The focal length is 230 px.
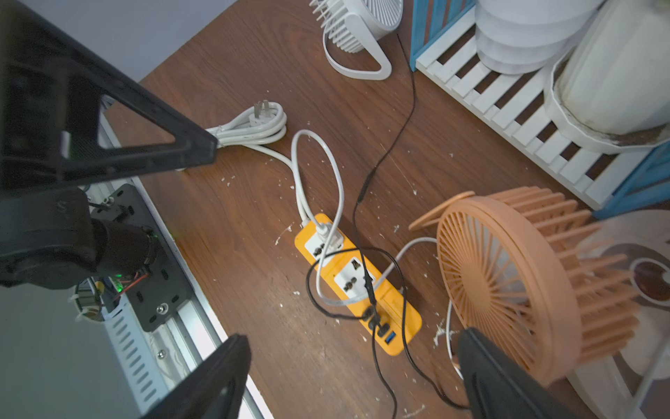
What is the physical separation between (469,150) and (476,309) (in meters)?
0.185

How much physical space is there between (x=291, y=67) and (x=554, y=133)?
0.361 metres

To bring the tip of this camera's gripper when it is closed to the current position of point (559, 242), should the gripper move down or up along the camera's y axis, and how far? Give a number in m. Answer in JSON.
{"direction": "up", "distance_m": 0.033}

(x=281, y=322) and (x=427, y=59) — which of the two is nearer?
(x=281, y=322)

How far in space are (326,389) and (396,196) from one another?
0.727ft

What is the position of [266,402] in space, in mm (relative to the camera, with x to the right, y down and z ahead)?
(-87, 202, 265)

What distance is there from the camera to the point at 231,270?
306 millimetres

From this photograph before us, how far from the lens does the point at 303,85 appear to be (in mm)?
355

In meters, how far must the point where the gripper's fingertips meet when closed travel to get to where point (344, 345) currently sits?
0.194

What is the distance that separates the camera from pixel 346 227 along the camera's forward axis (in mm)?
297

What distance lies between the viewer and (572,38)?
0.259 metres

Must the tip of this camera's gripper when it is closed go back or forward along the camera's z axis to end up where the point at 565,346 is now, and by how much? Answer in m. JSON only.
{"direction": "forward", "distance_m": 0.032}

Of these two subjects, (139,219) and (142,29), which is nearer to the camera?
(139,219)

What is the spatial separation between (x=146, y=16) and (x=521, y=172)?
622mm

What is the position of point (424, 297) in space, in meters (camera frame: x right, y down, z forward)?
(0.093, 0.091, 0.266)

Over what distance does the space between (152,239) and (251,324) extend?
0.175m

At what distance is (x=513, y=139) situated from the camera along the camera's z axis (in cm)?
28.0

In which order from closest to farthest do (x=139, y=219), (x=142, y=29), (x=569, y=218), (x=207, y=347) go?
(x=569, y=218) < (x=207, y=347) < (x=139, y=219) < (x=142, y=29)

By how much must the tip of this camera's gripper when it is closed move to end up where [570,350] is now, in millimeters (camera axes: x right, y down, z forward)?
(124, 21, 33)

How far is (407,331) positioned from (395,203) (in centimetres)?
13.5

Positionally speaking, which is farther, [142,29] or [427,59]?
[142,29]

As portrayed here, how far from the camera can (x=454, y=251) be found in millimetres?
207

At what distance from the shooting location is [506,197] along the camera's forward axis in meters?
0.175

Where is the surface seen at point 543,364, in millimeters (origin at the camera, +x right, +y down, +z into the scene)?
(115, 83, 135)

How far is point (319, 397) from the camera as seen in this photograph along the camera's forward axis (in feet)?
0.846

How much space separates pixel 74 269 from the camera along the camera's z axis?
229 millimetres

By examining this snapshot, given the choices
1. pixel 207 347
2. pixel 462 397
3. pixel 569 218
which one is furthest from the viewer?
pixel 207 347
